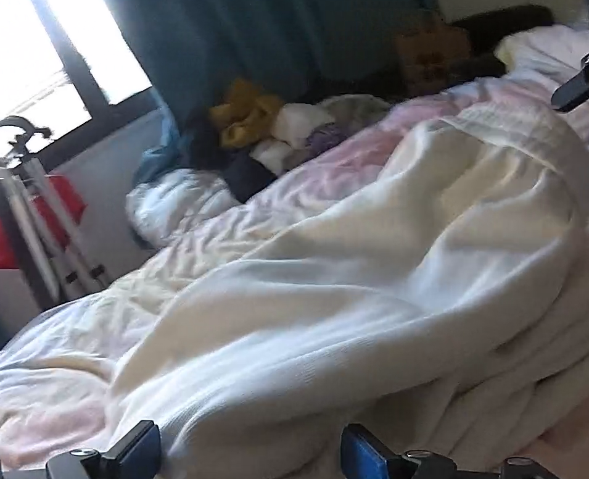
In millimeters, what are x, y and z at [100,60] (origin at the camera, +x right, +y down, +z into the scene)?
(-735, -740, 1613)

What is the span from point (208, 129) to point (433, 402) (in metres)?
1.297

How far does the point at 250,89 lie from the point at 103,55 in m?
0.687

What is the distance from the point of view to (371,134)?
2.244 ft

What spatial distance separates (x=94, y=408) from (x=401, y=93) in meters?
1.667

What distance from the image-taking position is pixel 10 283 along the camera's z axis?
1.424 m

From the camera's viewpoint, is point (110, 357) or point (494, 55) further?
point (494, 55)

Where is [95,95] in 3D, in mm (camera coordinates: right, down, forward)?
(-748, -586, 1615)

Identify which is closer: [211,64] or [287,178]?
[287,178]

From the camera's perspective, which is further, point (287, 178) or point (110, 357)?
point (287, 178)

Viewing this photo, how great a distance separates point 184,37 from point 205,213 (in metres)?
0.745

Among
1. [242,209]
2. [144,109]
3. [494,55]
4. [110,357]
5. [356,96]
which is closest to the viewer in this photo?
[110,357]

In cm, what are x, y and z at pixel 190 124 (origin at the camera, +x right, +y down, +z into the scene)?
(-31.5, -36.7, 139.4)

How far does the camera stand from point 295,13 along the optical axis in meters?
1.667

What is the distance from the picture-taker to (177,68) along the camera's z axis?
1.455 meters

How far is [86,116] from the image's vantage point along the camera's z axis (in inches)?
63.84

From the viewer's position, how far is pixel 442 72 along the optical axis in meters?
1.659

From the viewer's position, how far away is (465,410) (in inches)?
6.22

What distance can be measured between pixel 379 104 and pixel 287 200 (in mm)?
877

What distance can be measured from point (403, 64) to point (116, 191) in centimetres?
117.6

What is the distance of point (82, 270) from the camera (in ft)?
4.251

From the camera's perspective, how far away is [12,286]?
1.426 meters

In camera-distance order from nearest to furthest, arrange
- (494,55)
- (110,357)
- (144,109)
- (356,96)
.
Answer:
1. (110,357)
2. (494,55)
3. (356,96)
4. (144,109)
